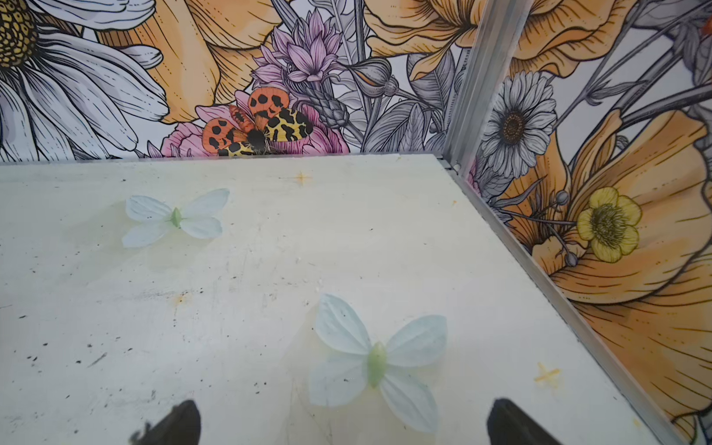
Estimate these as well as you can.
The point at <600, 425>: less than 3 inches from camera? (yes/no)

no

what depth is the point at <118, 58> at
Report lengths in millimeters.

Approximately 339 millimeters.

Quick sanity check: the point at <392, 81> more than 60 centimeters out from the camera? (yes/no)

no

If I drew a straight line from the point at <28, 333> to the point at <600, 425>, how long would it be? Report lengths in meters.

Around 0.398 meters, point to point.

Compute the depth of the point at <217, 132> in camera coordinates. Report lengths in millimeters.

It's roughly 409 millimeters from the lens.

